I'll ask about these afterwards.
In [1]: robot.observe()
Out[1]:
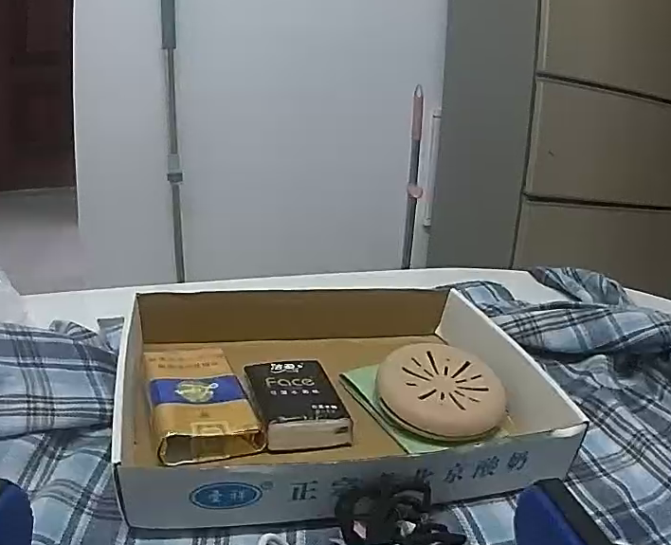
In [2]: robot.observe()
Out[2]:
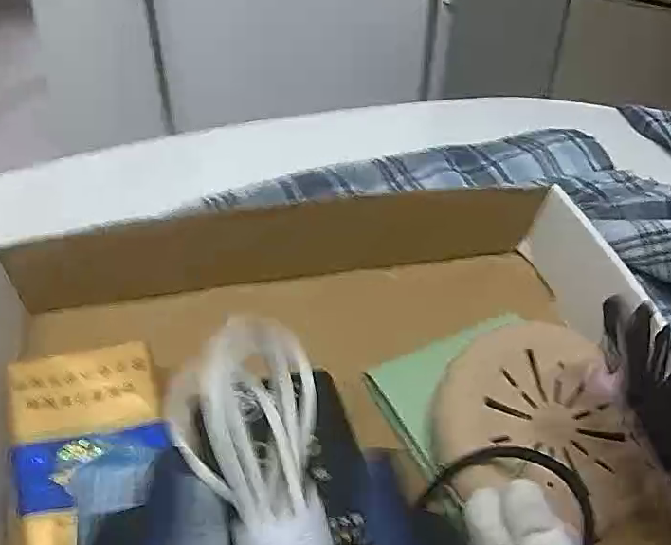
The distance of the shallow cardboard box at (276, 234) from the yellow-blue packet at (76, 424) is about one hundred six millimetres.
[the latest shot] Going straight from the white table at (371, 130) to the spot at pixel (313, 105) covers one thousand seventy-eight millimetres.
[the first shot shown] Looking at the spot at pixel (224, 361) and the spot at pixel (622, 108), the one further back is the spot at pixel (622, 108).
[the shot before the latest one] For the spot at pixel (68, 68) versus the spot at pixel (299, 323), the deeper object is the spot at pixel (68, 68).
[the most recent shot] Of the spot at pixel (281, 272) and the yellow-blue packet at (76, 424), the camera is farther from the spot at pixel (281, 272).
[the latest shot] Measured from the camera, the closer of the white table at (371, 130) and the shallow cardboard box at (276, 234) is the shallow cardboard box.
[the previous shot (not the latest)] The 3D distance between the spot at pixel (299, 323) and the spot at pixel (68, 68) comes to three thousand eight hundred twenty millimetres.
